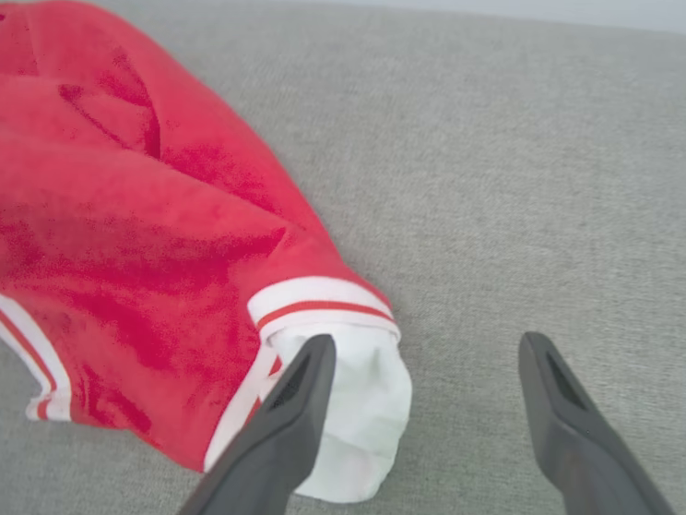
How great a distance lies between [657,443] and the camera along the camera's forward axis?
17.9cm

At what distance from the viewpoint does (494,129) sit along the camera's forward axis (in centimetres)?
27.2

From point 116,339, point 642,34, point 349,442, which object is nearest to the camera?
point 349,442

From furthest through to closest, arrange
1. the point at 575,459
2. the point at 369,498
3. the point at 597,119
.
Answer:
the point at 597,119, the point at 369,498, the point at 575,459

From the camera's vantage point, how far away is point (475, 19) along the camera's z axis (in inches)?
13.73

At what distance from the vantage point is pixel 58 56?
288 millimetres

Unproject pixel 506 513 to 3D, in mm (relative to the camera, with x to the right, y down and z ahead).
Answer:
(67, 105, 178)

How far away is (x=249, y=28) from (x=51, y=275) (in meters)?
0.232

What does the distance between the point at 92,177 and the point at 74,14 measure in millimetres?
142

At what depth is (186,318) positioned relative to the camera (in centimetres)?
21.8

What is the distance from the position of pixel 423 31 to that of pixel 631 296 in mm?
244

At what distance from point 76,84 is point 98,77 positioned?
0.99 inches

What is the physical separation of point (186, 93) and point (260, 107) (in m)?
0.056

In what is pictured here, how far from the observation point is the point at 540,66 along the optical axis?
0.998 feet

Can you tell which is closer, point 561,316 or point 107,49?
point 561,316

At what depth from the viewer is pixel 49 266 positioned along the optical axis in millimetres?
227

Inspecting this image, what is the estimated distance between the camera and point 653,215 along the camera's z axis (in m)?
0.230

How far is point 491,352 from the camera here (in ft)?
0.674

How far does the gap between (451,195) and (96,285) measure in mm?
179

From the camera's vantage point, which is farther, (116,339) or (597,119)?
(597,119)

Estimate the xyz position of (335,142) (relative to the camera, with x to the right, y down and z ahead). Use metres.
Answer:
(-0.004, -0.068, 0.279)

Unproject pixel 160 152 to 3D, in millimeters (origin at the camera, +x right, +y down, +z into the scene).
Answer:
(-89, -51, 243)

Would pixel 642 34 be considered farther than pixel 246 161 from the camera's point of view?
Yes
